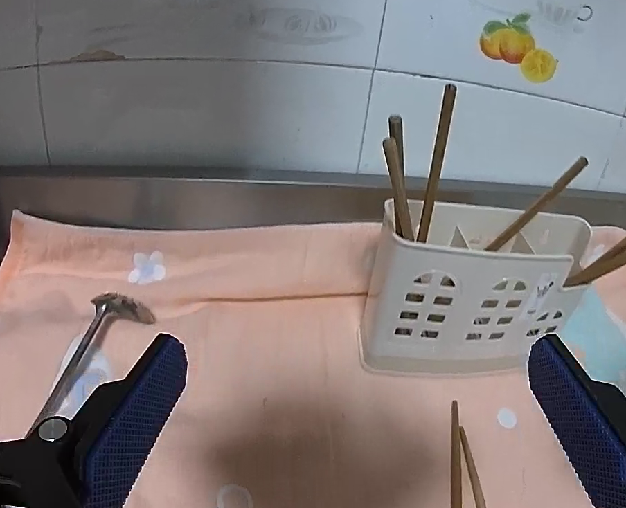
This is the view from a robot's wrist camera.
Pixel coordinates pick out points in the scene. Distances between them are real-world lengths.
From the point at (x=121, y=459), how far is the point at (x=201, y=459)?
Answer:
23.3 cm
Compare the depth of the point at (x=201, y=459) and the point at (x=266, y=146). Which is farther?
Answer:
The point at (x=266, y=146)
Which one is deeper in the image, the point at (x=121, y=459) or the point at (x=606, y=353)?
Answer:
The point at (x=606, y=353)
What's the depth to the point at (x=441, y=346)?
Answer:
34.5 cm
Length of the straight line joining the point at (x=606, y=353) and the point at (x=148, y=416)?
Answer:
48.0 cm
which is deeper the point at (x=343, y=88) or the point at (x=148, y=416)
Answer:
The point at (x=343, y=88)
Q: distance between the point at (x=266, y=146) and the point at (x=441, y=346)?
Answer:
24.5 cm
